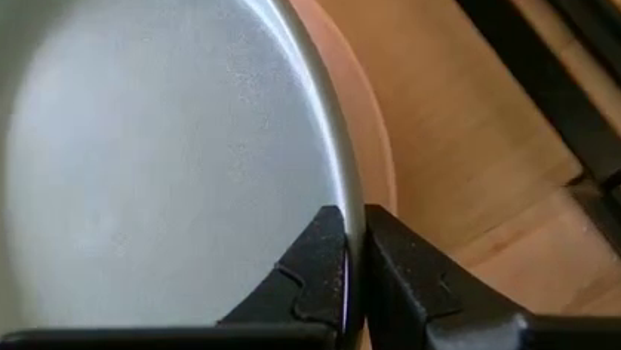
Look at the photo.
Q1. Quick one: pixel x=25, y=175 nearer the lens than pixel x=276, y=340?
A1. no

Q2. Quick one: depth of pixel x=58, y=316? Tell me briefly.
A2. Around 16.7 centimeters.

Q3. What distance separates pixel x=464, y=254 from the camera? Tell me briefly.
A3. 15.2 centimeters.

Q4. What's the depth of pixel x=351, y=33 in this frame? Tell me briefly.
A4. 16.1 centimeters or so.

Q5. How much distance lies between pixel x=25, y=175 and pixel x=304, y=209, point to point? Tell me briefly.
A5. Around 11.5 centimeters, point to point.

Q6. Pixel x=58, y=316 to pixel x=351, y=33, how far? Tell me briefly.
A6. approx 14.0 centimeters

Q7. How much is the distance from pixel x=300, y=202 to pixel x=464, y=254? Tell me briefly.
A7. 6.3 centimeters

